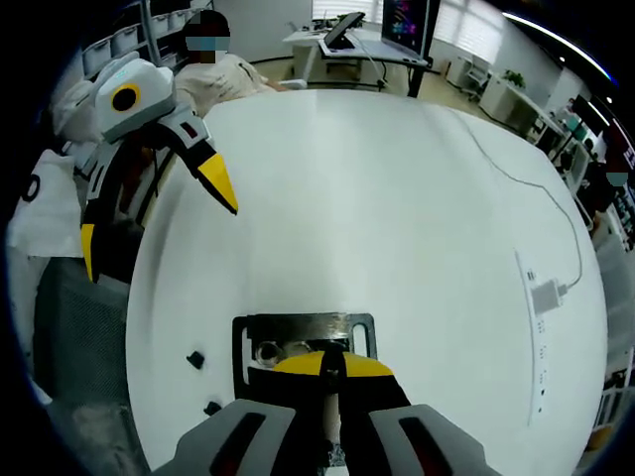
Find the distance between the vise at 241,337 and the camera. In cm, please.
17.9 cm
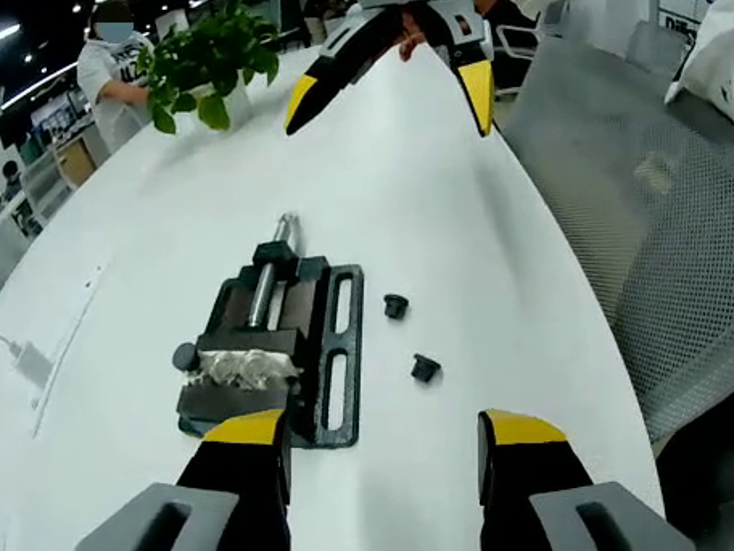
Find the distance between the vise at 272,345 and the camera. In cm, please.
20.2 cm
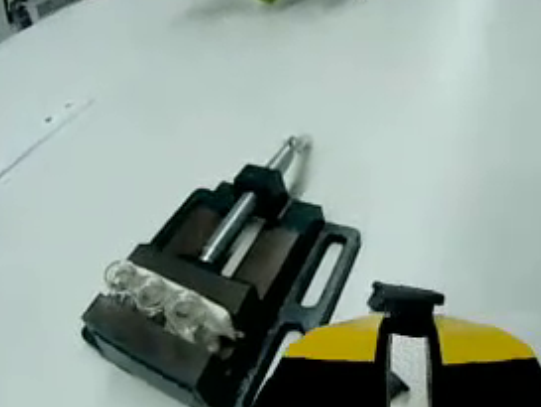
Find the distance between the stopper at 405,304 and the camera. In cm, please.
12.0 cm
